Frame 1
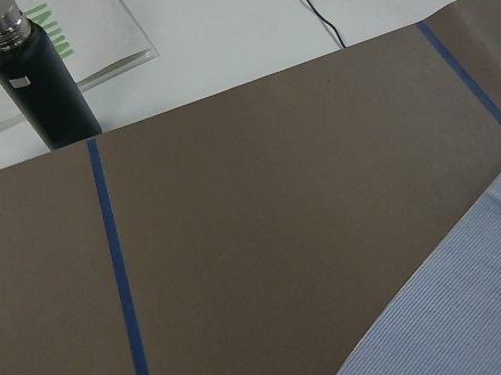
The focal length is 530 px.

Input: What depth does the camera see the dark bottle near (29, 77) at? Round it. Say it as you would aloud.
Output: Fifty-nine centimetres.
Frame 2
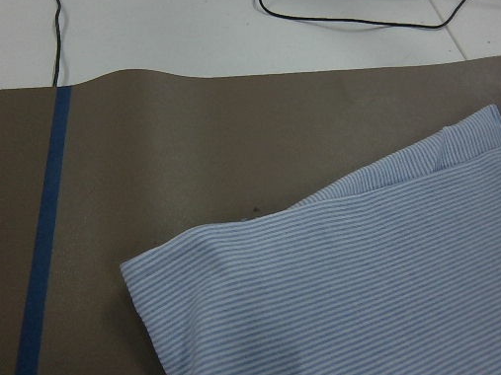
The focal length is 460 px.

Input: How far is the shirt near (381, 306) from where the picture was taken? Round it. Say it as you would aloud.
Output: Twenty-four centimetres.
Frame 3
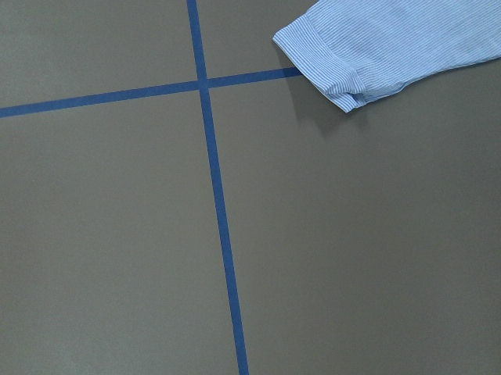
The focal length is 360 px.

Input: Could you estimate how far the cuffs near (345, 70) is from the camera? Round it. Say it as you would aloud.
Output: Thirty-seven centimetres.
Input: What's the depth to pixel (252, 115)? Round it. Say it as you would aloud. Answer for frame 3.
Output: Thirty-eight centimetres.
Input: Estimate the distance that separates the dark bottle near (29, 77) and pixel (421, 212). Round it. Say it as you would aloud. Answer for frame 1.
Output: Forty-four centimetres.
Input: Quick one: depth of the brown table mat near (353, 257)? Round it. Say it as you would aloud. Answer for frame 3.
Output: Thirty-eight centimetres.
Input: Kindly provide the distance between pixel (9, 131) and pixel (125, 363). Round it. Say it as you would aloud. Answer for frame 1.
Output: Forty-five centimetres.
